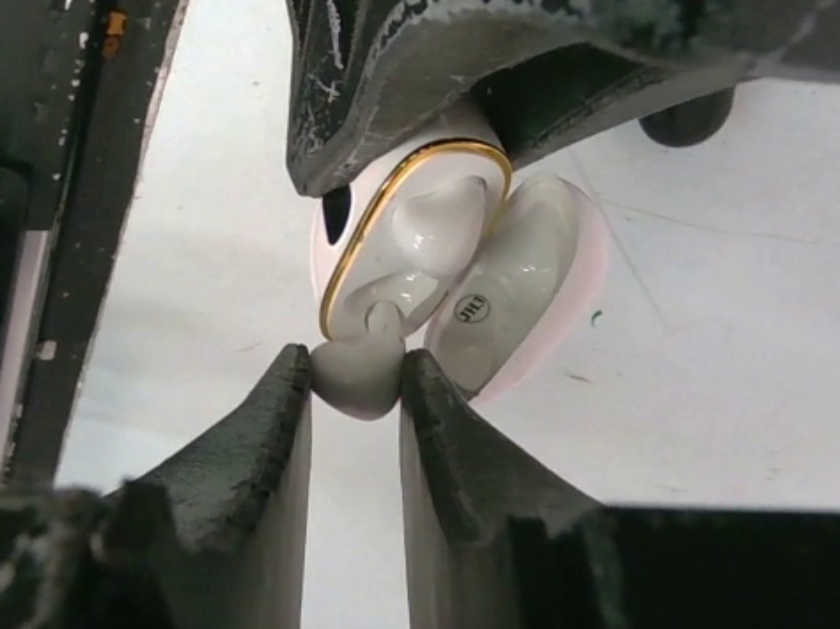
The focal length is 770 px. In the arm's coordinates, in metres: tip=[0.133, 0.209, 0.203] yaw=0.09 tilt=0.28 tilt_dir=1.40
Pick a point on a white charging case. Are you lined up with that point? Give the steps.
White charging case: at (388, 250)
Going straight down, the gripper lands at: (342, 353)
Gap right in the picture ≈ 0.008 m
Gap up in the picture ≈ 0.025 m
Picture right, in the arm's axes = (cos(yaw), sin(yaw)) = (cos(0.09), sin(0.09)) = (0.996, 0.090)
Picture up, in the arm's axes = (-sin(yaw), cos(yaw)) = (-0.090, 0.996)
Move = gap right × picture right + gap up × picture up = 0.008 × (0.996, 0.090) + 0.025 × (-0.090, 0.996) = (0.006, 0.026) m
New position = tip + move = (0.133, 0.209) + (0.006, 0.026) = (0.139, 0.235) m
Distance to move = √(0.006² + 0.026²) = 0.027 m
Lined up (within 0.02 m)? 0.027 ≥ 0.02, so no
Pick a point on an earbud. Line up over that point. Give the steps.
Earbud: at (442, 217)
Going straight down, the gripper lands at: (342, 353)
Gap right in the picture ≈ 0.017 m
Gap up in the picture ≈ 0.033 m
Picture right, in the arm's axes = (cos(yaw), sin(yaw)) = (cos(0.09), sin(0.09)) = (0.996, 0.090)
Picture up, in the arm's axes = (-sin(yaw), cos(yaw)) = (-0.090, 0.996)
Move = gap right × picture right + gap up × picture up = 0.017 × (0.996, 0.090) + 0.033 × (-0.090, 0.996) = (0.014, 0.034) m
New position = tip + move = (0.133, 0.209) + (0.014, 0.034) = (0.147, 0.243) m
Distance to move = √(0.014² + 0.034²) = 0.037 m
Lined up before the move (within 0.02 m)? 0.037 ≥ 0.02, so no
